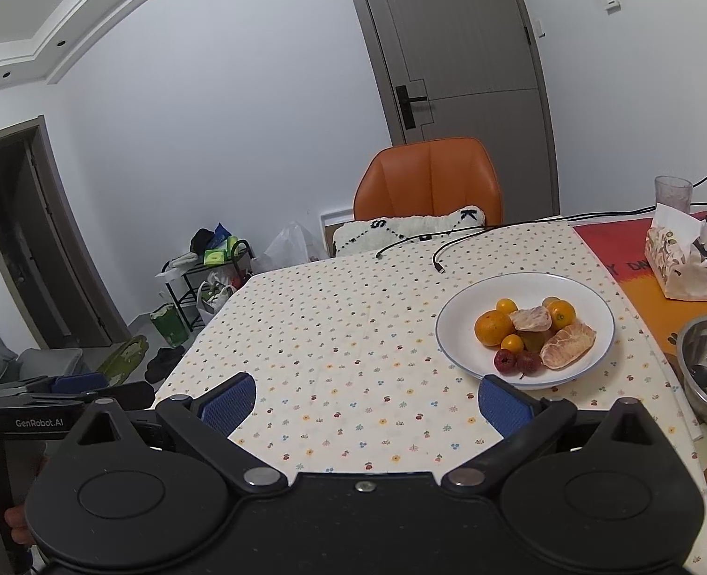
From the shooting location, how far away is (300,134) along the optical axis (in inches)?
70.62

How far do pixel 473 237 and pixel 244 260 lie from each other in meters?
1.676

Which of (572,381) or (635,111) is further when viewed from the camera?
(635,111)

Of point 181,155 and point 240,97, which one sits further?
point 181,155

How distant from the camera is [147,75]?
1.660m

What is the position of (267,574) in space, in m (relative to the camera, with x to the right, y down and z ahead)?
(-0.012, 0.039, 0.034)

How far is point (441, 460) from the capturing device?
0.276 metres

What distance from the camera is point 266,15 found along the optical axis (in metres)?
1.455

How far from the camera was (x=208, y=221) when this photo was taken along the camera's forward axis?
2.125m

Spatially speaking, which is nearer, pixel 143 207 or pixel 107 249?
pixel 143 207

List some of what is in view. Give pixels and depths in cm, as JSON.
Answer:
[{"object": "white plate", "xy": [454, 330], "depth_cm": 39.8}, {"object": "fruits", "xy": [533, 335], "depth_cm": 33.8}]

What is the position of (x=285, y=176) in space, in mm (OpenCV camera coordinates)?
(-395, -641, 1924)

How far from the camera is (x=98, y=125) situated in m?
1.846

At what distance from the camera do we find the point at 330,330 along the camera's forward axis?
0.514 meters

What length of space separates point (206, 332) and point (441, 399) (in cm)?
46.6

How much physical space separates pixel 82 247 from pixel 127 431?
3.013 m

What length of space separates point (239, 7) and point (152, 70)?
2.318ft

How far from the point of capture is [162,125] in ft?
6.012
